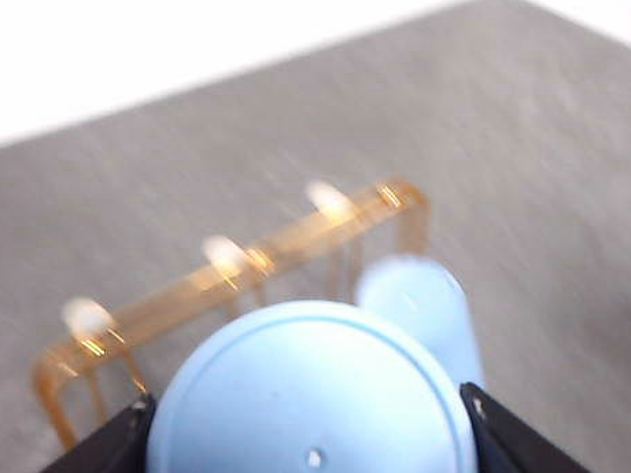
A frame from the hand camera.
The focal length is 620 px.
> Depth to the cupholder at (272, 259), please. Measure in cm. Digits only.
31.7
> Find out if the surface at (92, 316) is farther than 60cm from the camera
No.
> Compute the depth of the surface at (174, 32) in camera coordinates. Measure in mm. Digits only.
737
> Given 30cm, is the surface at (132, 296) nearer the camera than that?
No.
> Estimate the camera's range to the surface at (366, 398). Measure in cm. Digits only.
10.9
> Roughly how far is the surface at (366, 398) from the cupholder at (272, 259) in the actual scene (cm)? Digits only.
21.0
